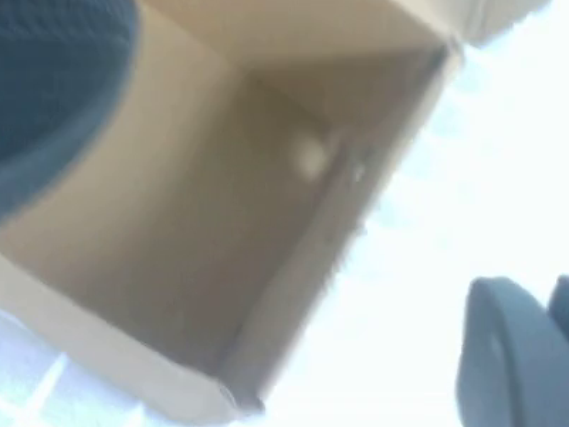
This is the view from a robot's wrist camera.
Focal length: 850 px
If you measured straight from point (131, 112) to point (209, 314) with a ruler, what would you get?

124 mm.

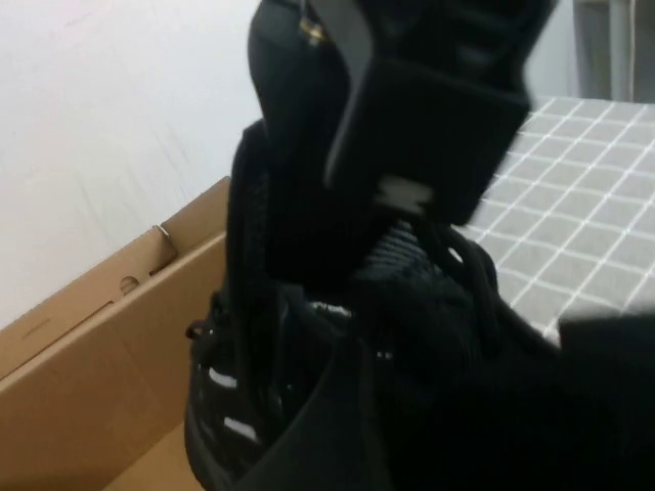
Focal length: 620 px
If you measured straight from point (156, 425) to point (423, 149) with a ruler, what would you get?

465 mm.

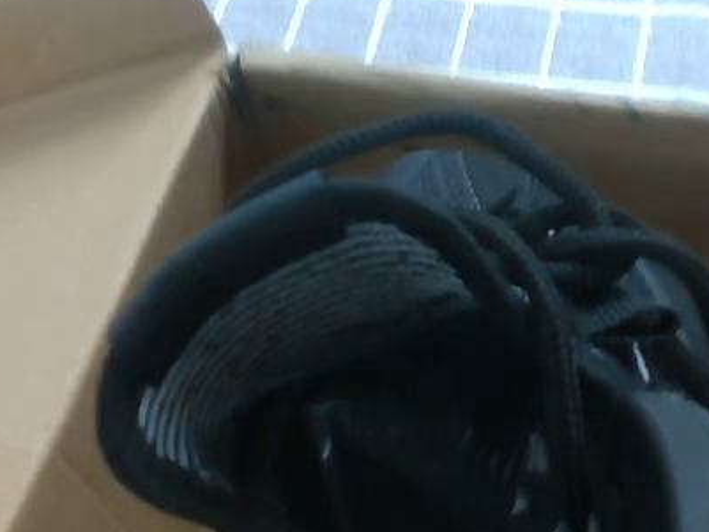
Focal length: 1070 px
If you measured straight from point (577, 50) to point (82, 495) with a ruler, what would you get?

304 mm.

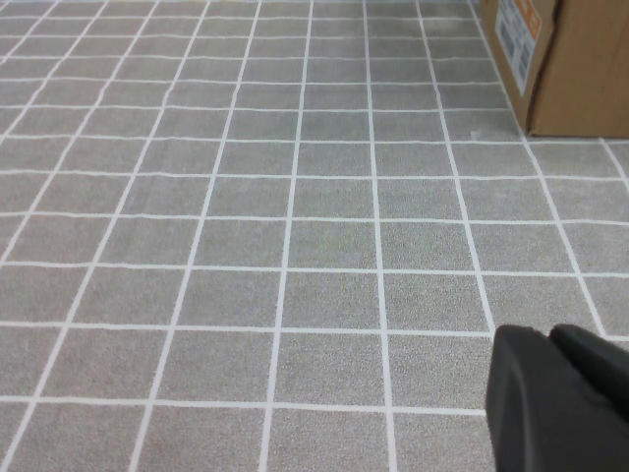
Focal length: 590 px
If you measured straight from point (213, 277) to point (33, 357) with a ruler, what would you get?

87 mm.

